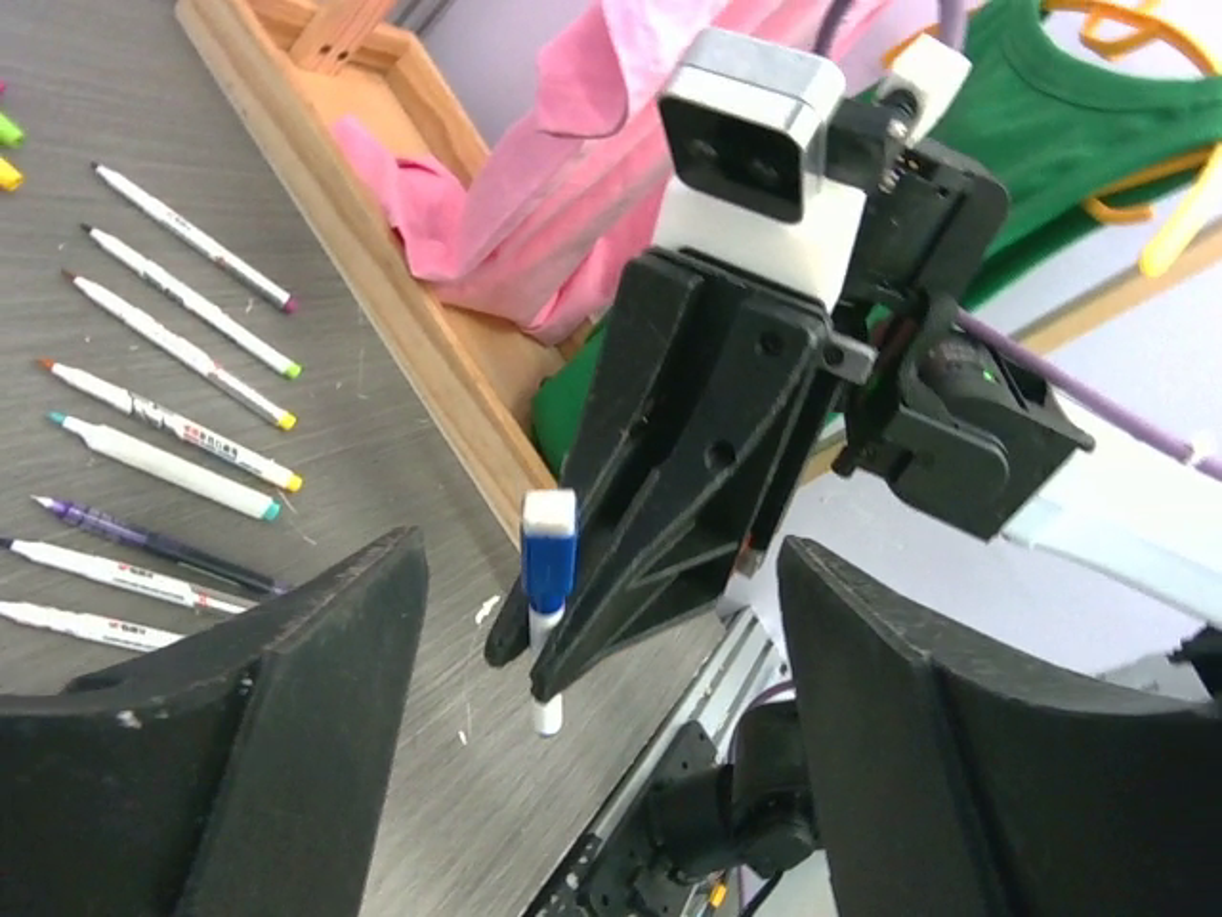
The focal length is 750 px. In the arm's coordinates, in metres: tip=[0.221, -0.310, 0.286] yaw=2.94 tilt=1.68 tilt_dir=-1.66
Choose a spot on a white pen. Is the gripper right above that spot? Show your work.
White pen: at (163, 214)
Going straight down, the gripper lands at: (59, 882)
Gap right in the image: about -0.127 m, ignoring height (the point only appears right of the landing spot because of the viewpoint)
Gap up in the image: about 0.328 m
Image right, in the arm's axes = (cos(yaw), sin(yaw)) = (cos(2.94), sin(2.94)) = (-0.980, 0.200)
Image up, in the arm's axes = (-sin(yaw), cos(yaw)) = (-0.200, -0.980)
Move = gap right * image right + gap up * image up = -0.127 * (-0.980, 0.200) + 0.328 * (-0.200, -0.980) = (0.059, -0.347) m
Target = tip + move = (0.221, -0.310) + (0.059, -0.347) = (0.280, -0.657) m
Distance to move = sqrt(0.059^2 + (-0.347)^2) = 0.352 m
Lined up (within 0.02 m)? 0.352 >= 0.02, so no
